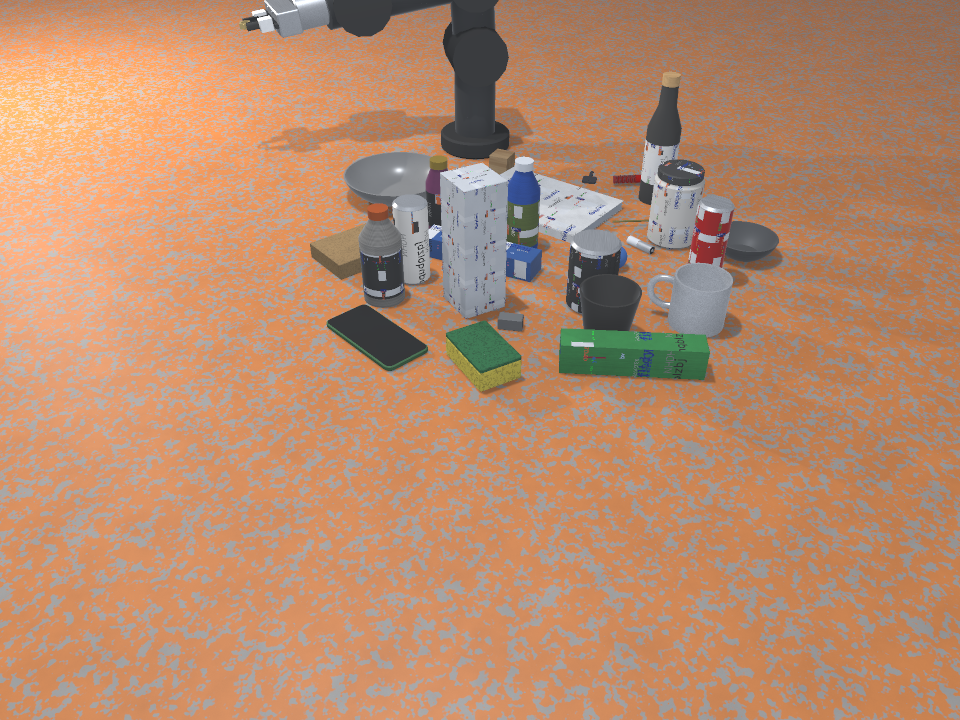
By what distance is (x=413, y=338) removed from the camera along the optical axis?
3.855 ft

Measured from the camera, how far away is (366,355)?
3.776 feet

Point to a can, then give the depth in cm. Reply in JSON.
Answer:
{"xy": [413, 236], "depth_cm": 124.9}

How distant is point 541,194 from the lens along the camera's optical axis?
5.008ft

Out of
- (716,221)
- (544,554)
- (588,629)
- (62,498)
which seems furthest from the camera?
(716,221)

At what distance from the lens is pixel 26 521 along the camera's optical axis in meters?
0.91

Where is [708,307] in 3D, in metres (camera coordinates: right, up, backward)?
(0.321, 0.074, -1.160)

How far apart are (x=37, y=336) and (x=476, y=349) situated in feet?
2.10

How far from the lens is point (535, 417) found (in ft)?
3.45

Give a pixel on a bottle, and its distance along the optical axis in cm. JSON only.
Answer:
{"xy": [381, 259], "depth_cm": 120.2}

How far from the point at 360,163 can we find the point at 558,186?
379mm

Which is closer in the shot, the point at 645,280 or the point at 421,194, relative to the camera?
the point at 645,280

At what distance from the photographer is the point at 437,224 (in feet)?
4.66

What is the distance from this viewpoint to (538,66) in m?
2.17

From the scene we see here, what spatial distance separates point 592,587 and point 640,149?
3.734 feet

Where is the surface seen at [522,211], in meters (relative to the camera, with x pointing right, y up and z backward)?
(0.068, 0.239, -1.329)

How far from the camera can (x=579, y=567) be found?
862 mm

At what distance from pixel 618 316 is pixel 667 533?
1.097ft
